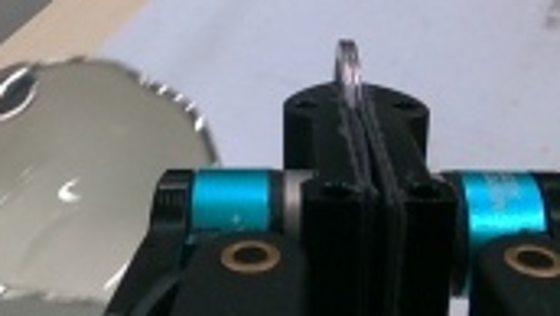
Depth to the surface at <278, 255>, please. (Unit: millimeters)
74 mm
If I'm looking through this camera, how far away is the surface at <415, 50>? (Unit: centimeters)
51.6 cm
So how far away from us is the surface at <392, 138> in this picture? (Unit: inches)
3.8 in
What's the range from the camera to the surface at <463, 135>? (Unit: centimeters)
46.0 cm
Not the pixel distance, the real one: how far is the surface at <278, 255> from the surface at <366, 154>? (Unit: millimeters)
24 mm
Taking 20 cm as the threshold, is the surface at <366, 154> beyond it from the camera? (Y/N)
N
